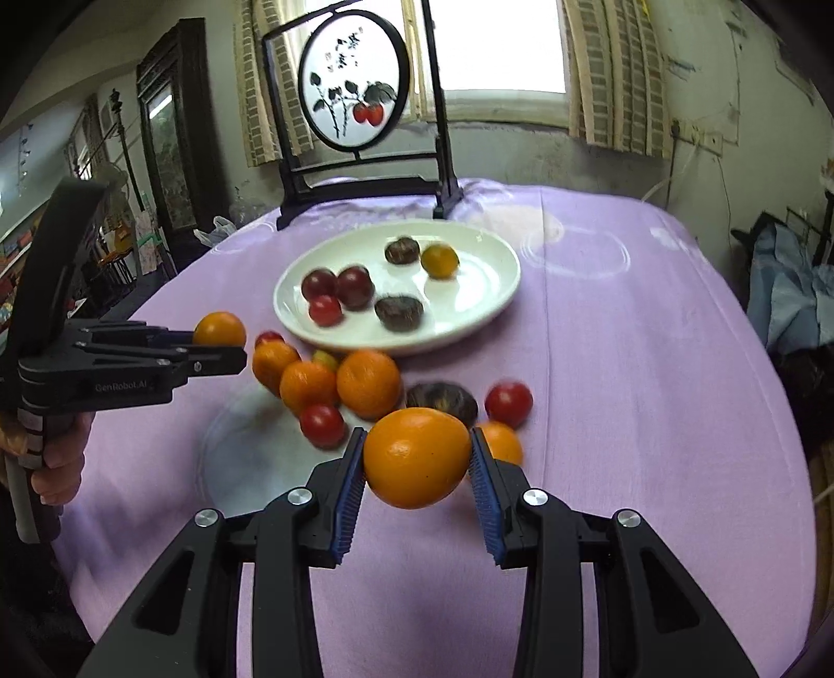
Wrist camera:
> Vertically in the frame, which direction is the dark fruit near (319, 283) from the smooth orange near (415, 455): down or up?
up
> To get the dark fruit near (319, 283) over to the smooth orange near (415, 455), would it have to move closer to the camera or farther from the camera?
closer
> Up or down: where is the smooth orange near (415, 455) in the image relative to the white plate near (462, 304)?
down
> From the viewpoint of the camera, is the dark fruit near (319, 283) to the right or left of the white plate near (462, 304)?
left
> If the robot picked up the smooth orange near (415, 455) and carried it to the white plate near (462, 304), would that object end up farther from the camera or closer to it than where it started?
farther
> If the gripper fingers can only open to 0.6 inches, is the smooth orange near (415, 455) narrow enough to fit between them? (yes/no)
no
